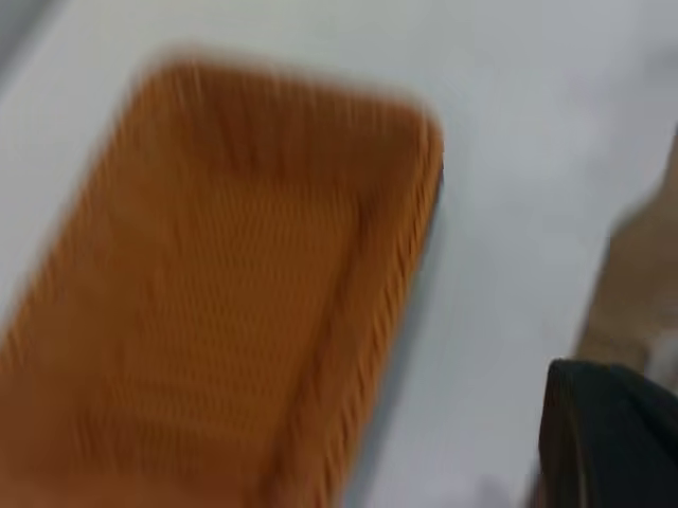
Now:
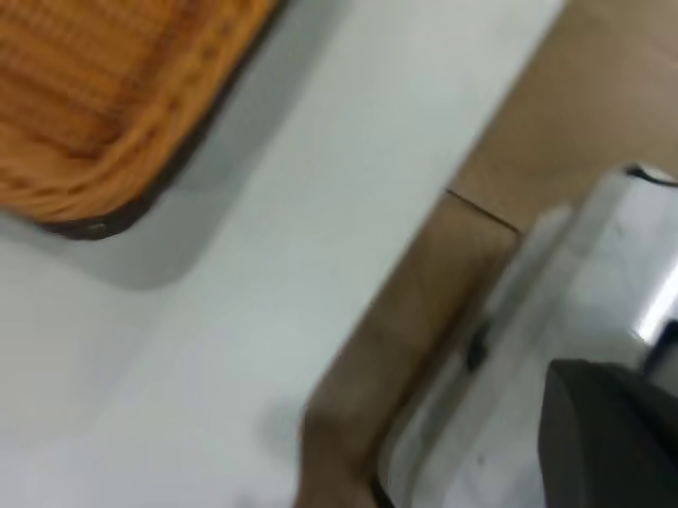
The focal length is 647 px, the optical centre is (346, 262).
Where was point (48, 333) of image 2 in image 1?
out of view
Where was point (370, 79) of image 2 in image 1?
[453, 373]
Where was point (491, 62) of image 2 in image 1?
[548, 331]
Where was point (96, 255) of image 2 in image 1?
out of view
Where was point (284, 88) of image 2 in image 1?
[387, 401]
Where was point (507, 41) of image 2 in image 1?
[557, 309]
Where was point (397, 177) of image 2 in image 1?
[501, 453]
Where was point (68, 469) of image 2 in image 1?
out of view
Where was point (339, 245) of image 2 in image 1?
out of view
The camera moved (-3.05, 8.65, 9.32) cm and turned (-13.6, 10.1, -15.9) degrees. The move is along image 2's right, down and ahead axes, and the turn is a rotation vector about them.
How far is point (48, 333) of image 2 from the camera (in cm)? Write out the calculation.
Same point in image 1: out of view, so can't triangulate
Estimated depth ≈ 35.2 cm
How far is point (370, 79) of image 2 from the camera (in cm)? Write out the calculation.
Same point in image 1: (453, 373)
Lens distortion: small
Without the rotation = (453, 373) rotated by (13.6, -10.1, 15.9) degrees = (326, 228)
Shift in y = 228 - 79 = 149 px
Pixels from centre = 228 - 262 = -34 px
Depth = (focal length · move down - pixels from centre · move ahead) / shift = (647 · 8.65 - (-34) · 9.32) / 149 = (5596.55 - (-316.88)) / 149 = 5913.43 / 149 = 39.7 cm
